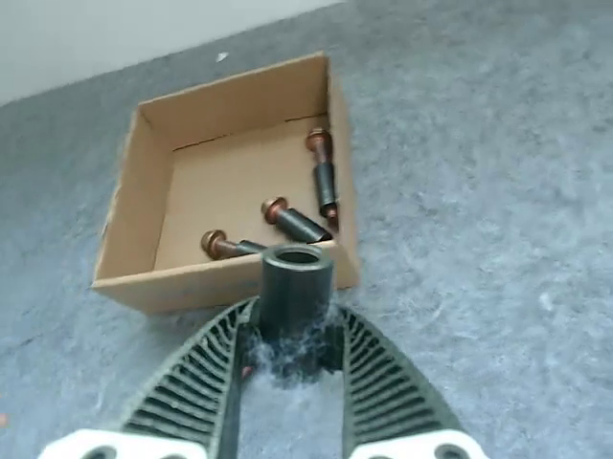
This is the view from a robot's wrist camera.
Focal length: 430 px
When you look at this picture and think about how far things are from the camera, which would you say is nearer, the surface at (393,366) or the surface at (47,331)? Tell me briefly.

The surface at (393,366) is the nearer one.

Need depth of the surface at (284,96) from the camera. Give it in centimeters. Tell me briefly.

About 31.8 cm.

Can you tell if the surface at (472,401) is closer to the camera than the surface at (107,360)? Reply YES or NO.

YES

Checking: how far is the surface at (549,345) from my camera right now (centimeters)? Tell me briefly.

The depth is 20.9 cm.

Give the depth of the surface at (15,242) relative to the camera. Give it in centimeters. Tell me briefly.

I'd estimate 38.1 cm.

What is the direct line distance between the surface at (284,96) and the surface at (472,401) (centimeters)? Tell me briefly.

It's about 23.3 cm.

What distance is there between the surface at (15,242) and the surface at (47,331) (centimeters)? Tell me briefly.

Approximately 11.3 cm.

